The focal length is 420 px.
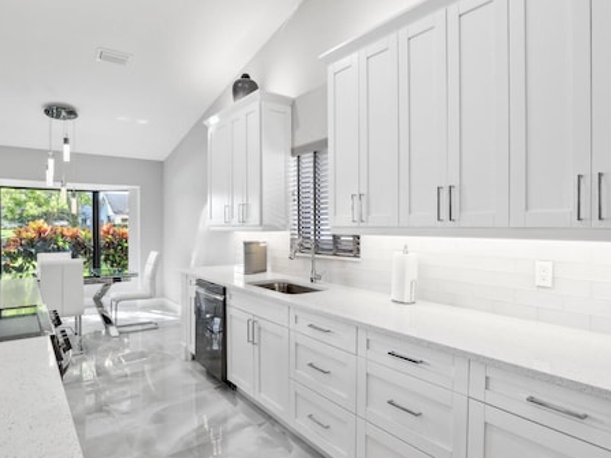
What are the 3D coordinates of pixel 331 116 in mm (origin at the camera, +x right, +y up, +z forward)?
(175, 739, 2734)

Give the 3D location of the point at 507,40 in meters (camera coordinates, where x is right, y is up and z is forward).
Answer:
(0.87, 0.81, 1.74)

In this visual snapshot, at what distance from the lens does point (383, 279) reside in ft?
9.37

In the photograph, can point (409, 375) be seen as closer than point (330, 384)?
Yes

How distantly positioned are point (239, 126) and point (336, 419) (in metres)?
2.70

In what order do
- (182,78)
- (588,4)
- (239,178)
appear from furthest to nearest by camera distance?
(182,78), (239,178), (588,4)

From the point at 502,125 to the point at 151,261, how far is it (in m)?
5.01

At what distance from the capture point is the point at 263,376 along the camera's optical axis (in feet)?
9.68

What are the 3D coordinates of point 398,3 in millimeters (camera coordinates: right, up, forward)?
(641, 1547, 2818)

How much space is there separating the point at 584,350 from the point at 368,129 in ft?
5.10

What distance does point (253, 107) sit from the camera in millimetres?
3712

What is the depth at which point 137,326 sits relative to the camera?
554 centimetres

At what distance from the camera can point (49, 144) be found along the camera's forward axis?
237 inches

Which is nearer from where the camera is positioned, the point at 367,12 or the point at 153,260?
the point at 367,12

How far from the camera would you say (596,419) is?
1.26m

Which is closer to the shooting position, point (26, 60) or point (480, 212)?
point (480, 212)

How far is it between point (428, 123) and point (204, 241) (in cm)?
405

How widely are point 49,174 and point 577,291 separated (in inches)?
187

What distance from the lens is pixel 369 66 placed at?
8.05 ft

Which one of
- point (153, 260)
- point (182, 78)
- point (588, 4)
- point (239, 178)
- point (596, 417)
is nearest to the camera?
point (596, 417)

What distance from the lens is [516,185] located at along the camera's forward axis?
1730mm

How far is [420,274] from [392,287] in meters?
0.21

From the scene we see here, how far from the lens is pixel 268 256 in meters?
4.13
